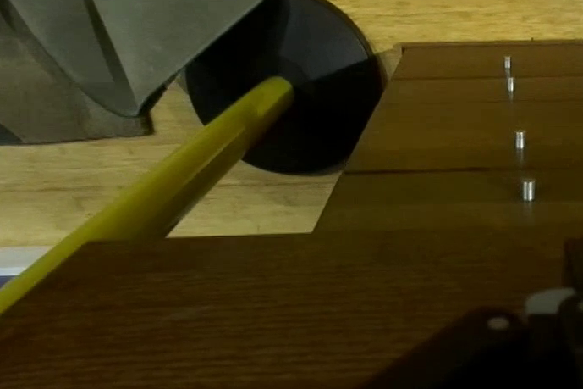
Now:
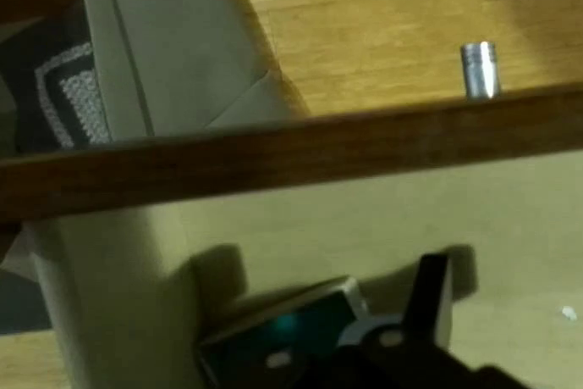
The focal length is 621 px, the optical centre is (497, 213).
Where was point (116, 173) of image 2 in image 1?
moved
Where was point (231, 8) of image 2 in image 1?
out of view
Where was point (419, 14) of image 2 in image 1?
out of view
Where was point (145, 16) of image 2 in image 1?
out of view
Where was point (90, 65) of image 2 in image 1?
out of view
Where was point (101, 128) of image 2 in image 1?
out of view
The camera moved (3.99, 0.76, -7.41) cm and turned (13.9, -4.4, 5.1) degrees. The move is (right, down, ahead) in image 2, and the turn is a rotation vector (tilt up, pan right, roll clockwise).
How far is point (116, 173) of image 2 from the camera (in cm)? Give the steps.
Match in image 1: it moved, so can't triangulate
Depth by eye ≈ 14.2 cm
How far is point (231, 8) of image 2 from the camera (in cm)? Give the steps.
Match in image 1: out of view, so can't triangulate
Depth by eye ≈ 114.4 cm
